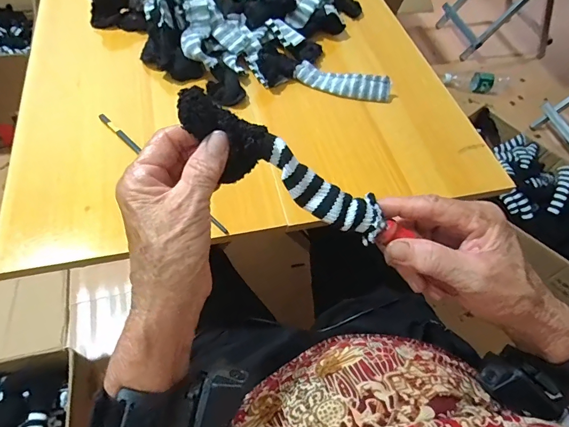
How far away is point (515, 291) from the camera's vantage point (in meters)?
0.252

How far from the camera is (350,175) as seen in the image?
47.1 cm

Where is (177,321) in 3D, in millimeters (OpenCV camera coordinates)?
(-67, 67, 236)

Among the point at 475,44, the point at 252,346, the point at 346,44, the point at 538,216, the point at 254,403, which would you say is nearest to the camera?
the point at 254,403

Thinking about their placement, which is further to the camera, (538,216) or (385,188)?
(538,216)

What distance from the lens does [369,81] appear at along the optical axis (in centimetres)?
53.7

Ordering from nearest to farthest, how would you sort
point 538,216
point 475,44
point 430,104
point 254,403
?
point 254,403
point 430,104
point 538,216
point 475,44

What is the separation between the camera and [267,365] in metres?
0.407

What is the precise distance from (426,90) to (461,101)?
0.966 m

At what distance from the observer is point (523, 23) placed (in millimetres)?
1540

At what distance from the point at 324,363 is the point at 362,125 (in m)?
0.328

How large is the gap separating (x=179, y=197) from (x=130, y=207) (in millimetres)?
31

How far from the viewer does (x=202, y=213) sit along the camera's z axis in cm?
23.6

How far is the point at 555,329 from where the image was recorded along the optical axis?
0.266m

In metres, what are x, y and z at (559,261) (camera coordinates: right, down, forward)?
(0.561, 0.097, 0.770)

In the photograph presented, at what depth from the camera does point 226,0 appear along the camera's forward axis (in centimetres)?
58.8

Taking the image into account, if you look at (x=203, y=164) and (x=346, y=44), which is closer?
(x=203, y=164)

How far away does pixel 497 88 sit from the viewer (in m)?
1.370

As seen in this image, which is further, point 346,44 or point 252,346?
point 346,44

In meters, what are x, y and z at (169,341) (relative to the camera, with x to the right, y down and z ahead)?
(-0.072, 0.080, 0.237)

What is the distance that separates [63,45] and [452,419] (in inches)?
25.96

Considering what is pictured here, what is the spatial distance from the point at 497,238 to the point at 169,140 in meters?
0.235

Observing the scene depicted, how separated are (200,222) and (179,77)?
366 mm
